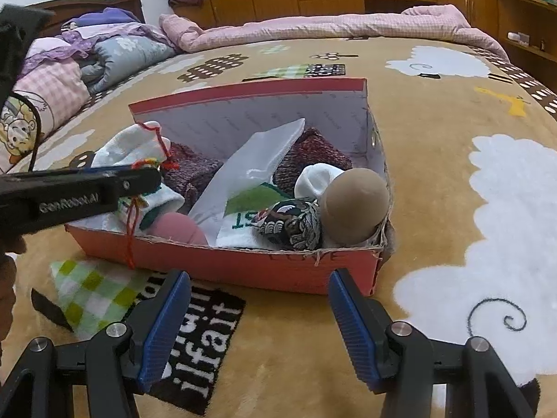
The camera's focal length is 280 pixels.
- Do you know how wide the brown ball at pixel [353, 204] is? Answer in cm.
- ~3.6 cm
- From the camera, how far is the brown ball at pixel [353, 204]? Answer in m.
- ~0.146 m
